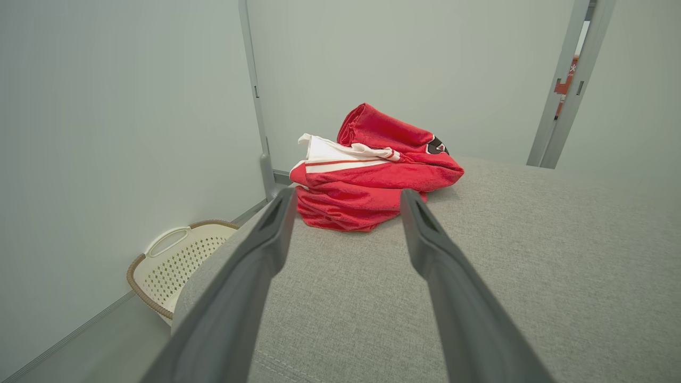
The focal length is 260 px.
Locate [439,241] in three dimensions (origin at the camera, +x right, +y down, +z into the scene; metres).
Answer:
(0.031, 0.018, 0.080)

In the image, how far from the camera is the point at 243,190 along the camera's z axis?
864mm

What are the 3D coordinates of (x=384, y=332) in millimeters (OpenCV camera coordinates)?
(41, 135, 230)

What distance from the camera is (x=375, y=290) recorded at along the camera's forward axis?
26.1cm

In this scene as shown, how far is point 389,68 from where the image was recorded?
811mm

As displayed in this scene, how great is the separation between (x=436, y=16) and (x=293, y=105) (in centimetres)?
56.1

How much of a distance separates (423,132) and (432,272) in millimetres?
383

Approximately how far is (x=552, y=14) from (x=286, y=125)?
886mm

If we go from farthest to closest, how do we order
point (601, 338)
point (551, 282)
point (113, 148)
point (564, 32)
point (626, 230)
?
point (564, 32), point (113, 148), point (626, 230), point (551, 282), point (601, 338)

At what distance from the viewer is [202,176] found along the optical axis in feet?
2.344

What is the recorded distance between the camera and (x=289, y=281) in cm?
27.9

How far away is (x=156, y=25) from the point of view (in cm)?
53.0

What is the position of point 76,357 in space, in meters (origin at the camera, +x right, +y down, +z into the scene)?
(-0.609, 0.407, 0.556)

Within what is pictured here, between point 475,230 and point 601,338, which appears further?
point 475,230

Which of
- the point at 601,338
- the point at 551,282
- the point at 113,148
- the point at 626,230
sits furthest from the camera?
the point at 113,148

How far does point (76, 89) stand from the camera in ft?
1.450

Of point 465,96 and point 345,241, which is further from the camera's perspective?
point 465,96

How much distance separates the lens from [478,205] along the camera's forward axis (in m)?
0.363

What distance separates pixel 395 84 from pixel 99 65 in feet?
2.395

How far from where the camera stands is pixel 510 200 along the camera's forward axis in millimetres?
373

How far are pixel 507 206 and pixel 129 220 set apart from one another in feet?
2.429

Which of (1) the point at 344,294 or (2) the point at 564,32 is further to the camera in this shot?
(2) the point at 564,32

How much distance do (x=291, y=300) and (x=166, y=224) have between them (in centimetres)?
55.4
